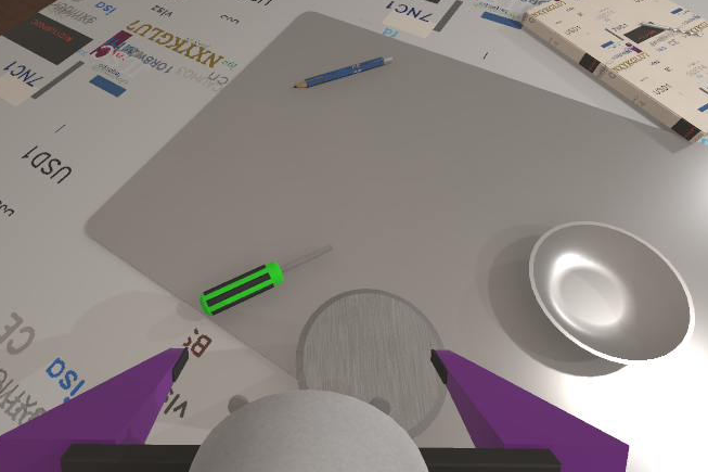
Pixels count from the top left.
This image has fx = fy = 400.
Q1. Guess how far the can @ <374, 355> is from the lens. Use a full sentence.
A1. The can @ <374, 355> is at a depth of 19.4cm.

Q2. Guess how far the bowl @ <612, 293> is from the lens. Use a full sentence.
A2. The bowl @ <612, 293> is at a depth of 31.1cm.

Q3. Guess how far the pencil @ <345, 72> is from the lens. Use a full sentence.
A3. The pencil @ <345, 72> is at a depth of 44.9cm.

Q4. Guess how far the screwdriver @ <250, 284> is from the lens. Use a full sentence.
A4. The screwdriver @ <250, 284> is at a depth of 31.1cm.

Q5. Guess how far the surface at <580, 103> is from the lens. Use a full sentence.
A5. The surface at <580, 103> is at a depth of 42.0cm.

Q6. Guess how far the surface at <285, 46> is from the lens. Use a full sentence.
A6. The surface at <285, 46> is at a depth of 49.0cm.

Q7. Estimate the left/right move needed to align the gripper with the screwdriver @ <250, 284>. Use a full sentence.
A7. In the left-right direction, the screwdriver @ <250, 284> is displaced from the claw by 4.5cm left.

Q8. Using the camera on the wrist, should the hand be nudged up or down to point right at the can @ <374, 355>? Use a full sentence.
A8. In the wrist camera frame, the gripper points at the can @ <374, 355> by going down.

